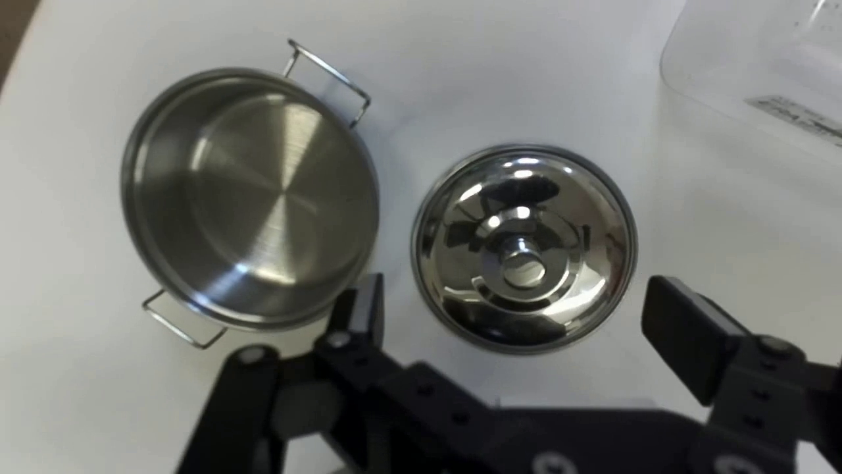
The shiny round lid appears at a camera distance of 20.2cm.
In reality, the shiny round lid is 9.4cm wide.
